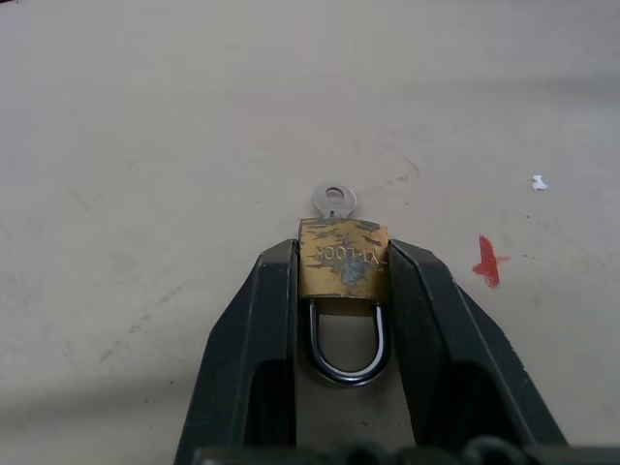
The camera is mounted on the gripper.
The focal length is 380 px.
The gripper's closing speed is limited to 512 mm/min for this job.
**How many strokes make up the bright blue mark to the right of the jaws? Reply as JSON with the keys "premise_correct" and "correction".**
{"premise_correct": false, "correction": "The mark to the right of the jaws is red, not blue."}

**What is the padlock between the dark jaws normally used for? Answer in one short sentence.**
It is used to fasten things shut so they can't be opened without unlocking it.

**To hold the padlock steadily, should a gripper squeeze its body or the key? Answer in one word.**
Body

**How much distance separates the camera from the small scuffed yellow-brass padlock at pixel (342, 259) (inches)? A rough figure will do. Answer in JSON.**
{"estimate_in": 4}

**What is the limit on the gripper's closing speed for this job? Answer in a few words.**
512 mm/min

**What depth does the camera see the red scrap at pixel (489, 263) at (inches)? A rough figure will do. Answer in JSON.**
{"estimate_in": 4}

